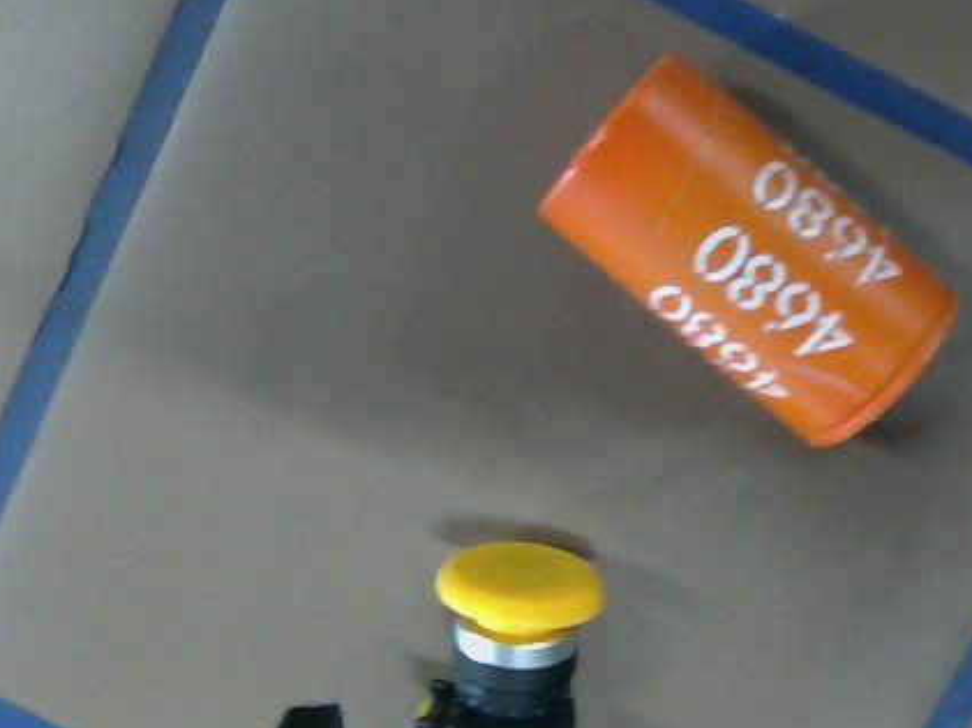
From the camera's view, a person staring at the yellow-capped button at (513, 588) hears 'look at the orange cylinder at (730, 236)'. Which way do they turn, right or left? right
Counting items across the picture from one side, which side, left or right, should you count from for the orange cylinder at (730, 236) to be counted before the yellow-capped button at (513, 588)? right
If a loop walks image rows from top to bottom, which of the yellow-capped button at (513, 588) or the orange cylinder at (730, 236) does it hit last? the yellow-capped button
